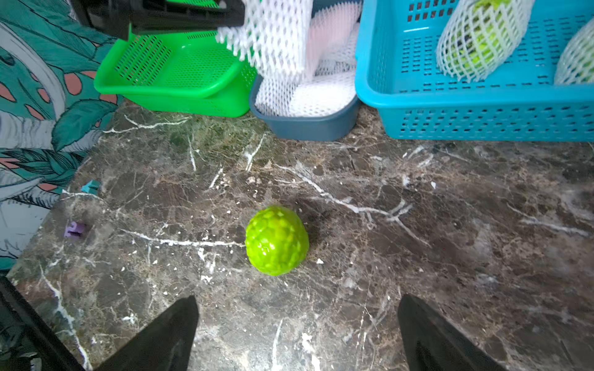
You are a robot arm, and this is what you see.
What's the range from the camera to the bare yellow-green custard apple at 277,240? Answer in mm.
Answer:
Depth: 215 mm.
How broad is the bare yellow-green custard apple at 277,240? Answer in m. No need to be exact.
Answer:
It measures about 0.07 m.
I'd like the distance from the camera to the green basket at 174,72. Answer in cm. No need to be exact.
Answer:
About 52 cm.
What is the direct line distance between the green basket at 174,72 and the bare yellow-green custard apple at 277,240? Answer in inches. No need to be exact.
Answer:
Close to 21 in.
